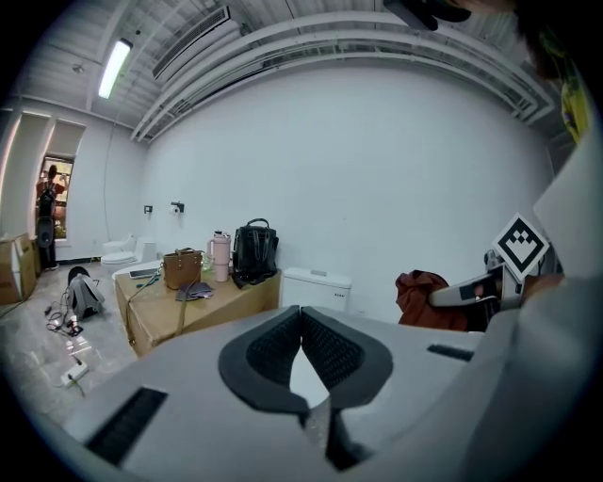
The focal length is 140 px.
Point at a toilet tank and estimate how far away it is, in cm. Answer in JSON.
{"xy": [302, 286], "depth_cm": 72.1}
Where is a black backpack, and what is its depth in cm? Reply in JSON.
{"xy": [254, 253], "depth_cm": 77.0}
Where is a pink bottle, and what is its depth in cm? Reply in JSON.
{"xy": [219, 247], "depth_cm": 65.9}
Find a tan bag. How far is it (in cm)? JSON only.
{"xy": [181, 265], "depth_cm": 52.5}
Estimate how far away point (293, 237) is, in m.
0.954
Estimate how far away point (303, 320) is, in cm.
9.7
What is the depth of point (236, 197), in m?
1.076
